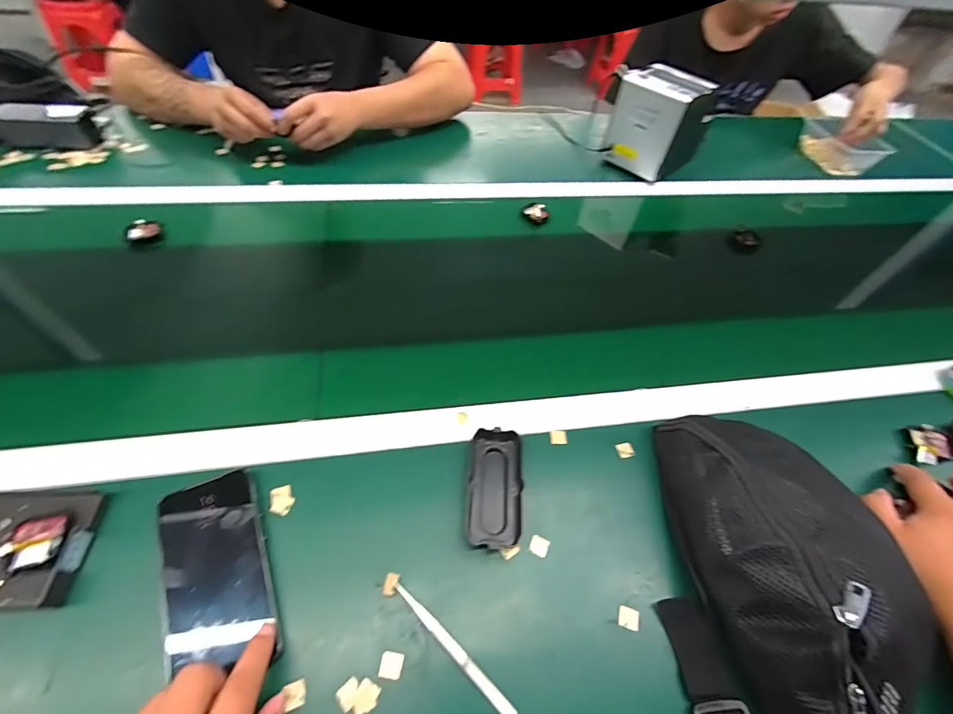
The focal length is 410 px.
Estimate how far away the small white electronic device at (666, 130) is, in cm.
76.7
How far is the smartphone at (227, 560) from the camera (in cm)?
34.5
